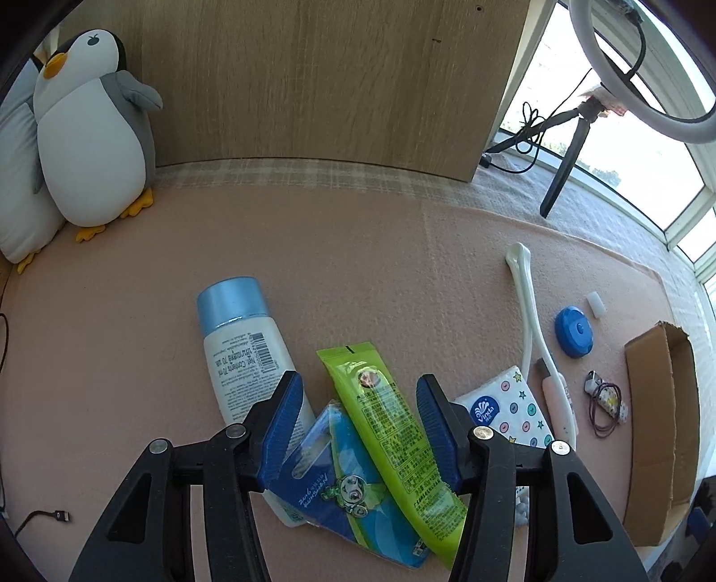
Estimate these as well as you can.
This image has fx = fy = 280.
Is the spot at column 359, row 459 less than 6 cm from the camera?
nope
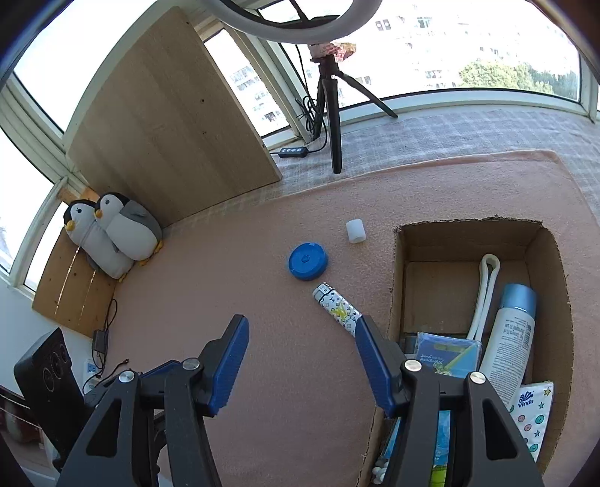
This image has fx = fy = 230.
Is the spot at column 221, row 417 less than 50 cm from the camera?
yep
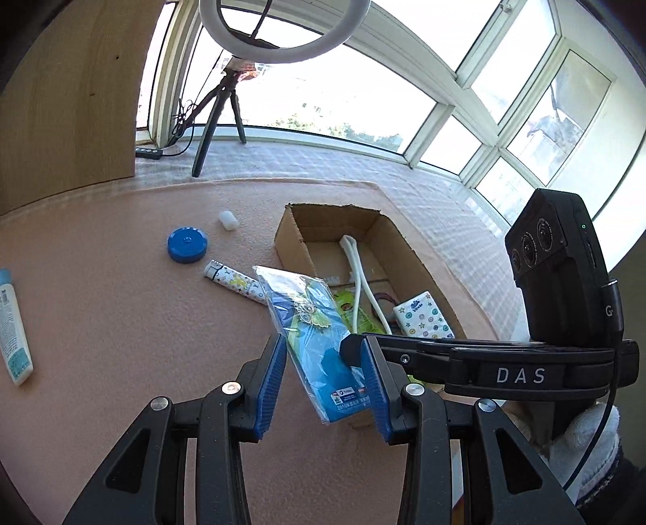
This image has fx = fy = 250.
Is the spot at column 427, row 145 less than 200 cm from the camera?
yep
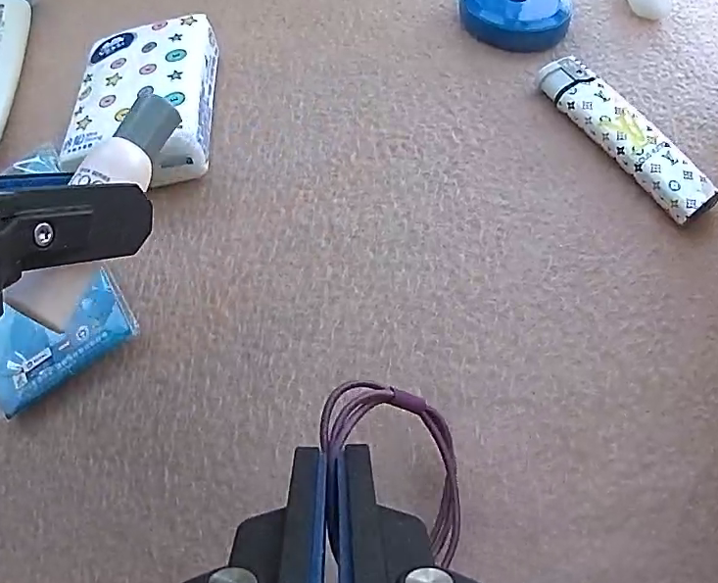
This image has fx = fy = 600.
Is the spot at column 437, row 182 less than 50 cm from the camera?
yep
